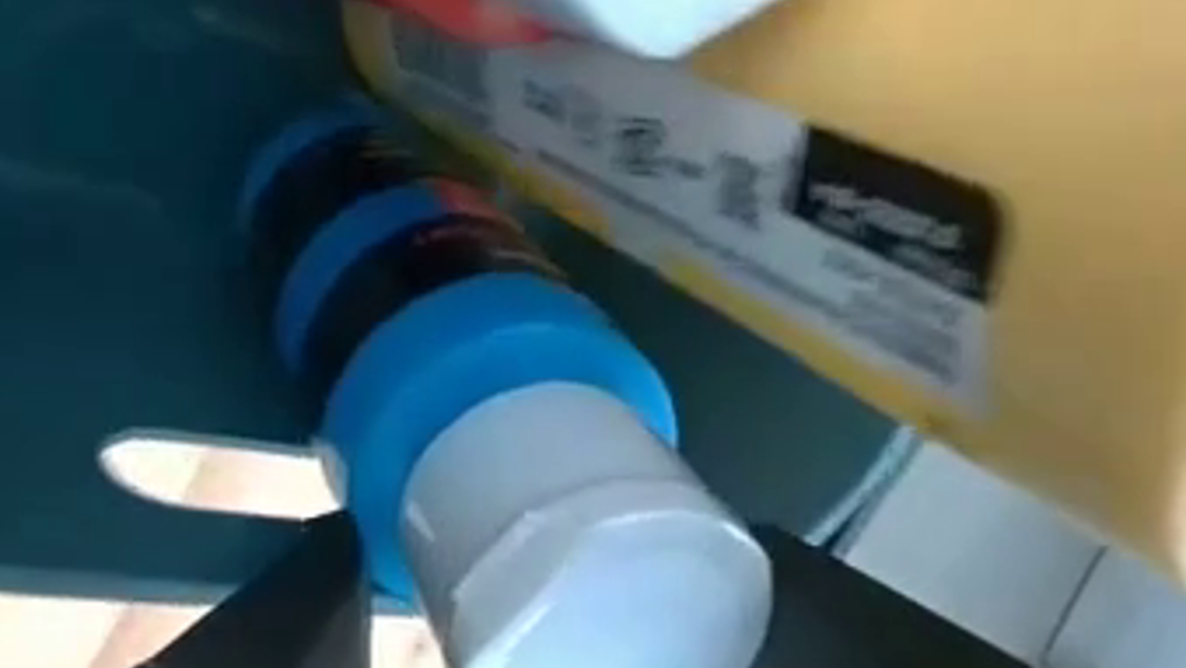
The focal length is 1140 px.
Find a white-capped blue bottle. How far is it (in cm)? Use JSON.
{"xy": [551, 533], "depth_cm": 8.3}
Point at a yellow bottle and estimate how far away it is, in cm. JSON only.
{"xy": [1124, 173], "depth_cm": 7.3}
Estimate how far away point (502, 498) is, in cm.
8.7
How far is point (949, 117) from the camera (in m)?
0.081
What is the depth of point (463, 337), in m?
0.098
